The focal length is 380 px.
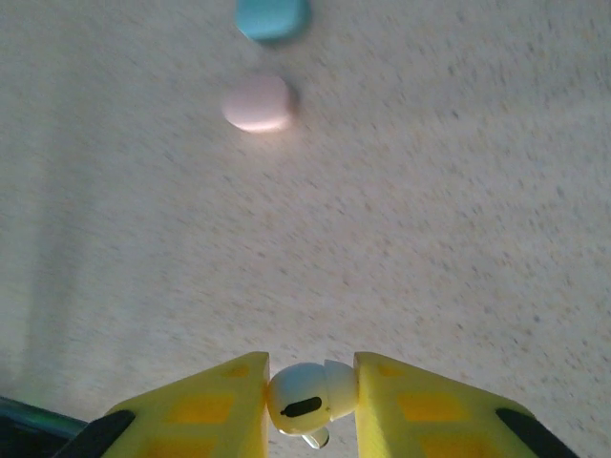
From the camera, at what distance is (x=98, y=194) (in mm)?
395

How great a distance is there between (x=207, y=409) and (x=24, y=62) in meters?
0.550

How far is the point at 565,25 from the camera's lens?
0.229m

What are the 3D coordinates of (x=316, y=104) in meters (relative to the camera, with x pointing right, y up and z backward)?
(0.008, 0.102, -0.295)

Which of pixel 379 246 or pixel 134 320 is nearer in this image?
pixel 379 246

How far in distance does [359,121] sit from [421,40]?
7.0cm

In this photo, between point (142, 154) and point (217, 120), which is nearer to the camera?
point (217, 120)

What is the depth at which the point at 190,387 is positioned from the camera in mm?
72

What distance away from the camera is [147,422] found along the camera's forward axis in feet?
0.198

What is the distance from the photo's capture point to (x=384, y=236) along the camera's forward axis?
0.273 metres

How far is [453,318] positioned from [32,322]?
1.537ft

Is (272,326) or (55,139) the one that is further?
(55,139)

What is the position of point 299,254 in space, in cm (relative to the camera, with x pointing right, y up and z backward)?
(-0.6, -1.7, -30.0)

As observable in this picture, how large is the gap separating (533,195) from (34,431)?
0.561m

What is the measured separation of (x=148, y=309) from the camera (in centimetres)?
36.6

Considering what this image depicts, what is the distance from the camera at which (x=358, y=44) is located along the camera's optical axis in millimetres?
282

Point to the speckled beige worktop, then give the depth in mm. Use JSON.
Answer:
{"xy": [430, 239], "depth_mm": 260}

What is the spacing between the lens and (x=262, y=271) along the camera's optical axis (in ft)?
1.031
